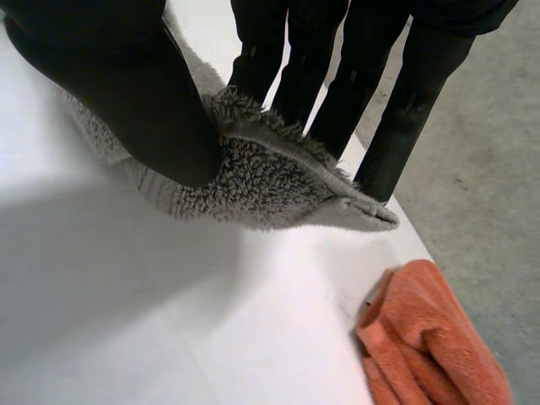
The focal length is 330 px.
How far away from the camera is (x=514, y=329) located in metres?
0.58

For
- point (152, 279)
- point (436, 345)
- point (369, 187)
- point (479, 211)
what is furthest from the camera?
point (479, 211)

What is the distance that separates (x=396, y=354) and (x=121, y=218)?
0.750 feet

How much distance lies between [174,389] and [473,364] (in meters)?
0.21

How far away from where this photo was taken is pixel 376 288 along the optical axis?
0.37m

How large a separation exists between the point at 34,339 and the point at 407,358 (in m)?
0.25

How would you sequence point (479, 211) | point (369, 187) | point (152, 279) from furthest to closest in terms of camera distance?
point (479, 211) > point (152, 279) > point (369, 187)

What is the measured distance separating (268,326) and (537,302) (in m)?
0.56

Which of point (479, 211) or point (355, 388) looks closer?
point (355, 388)

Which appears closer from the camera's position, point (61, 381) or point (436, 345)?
point (61, 381)

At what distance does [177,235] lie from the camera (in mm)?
202

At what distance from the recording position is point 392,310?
0.891ft

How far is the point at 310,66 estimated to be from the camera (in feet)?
0.43

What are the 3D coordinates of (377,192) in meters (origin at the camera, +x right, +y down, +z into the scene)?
(0.040, -0.002, 0.119)

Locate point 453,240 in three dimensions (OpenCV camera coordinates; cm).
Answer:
(34.7, 7.5, 61.5)

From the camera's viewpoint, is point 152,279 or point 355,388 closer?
point 152,279

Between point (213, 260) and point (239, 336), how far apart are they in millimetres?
49

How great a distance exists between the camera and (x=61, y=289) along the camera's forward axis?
15.0 centimetres

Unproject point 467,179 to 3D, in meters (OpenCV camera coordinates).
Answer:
(0.352, -0.036, 0.578)

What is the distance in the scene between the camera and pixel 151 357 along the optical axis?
163 mm

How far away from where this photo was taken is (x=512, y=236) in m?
0.56

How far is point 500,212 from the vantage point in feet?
1.84

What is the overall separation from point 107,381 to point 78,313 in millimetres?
33
